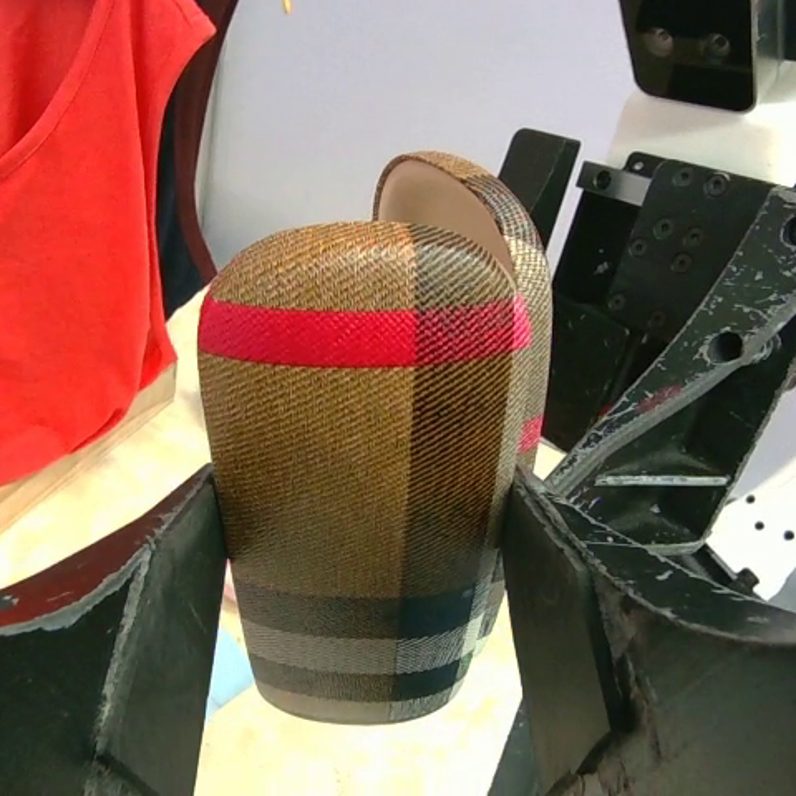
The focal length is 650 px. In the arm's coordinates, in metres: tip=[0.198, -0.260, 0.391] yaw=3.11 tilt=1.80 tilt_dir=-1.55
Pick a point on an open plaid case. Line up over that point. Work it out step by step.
Open plaid case: at (357, 498)
Going straight down, the gripper lands at: (369, 482)
Error right in the image ≈ -0.006 m
Error up in the image ≈ -0.024 m
Image right, in the arm's axes = (cos(yaw), sin(yaw)) = (cos(3.11), sin(3.11)) = (-1.000, 0.032)
Image up, in the arm's axes = (-sin(yaw), cos(yaw)) = (-0.032, -1.000)
Move = error right * image right + error up * image up = -0.006 * (-1.000, 0.032) + (-0.024) * (-0.032, -1.000) = (0.007, 0.024) m
Target = tip + move = (0.198, -0.260) + (0.007, 0.024) = (0.205, -0.236) m
Distance to move = sqrt(0.007^2 + 0.024^2) = 0.025 m
Lined up before moving (within 0.02 m)? 0.025 >= 0.02, so no
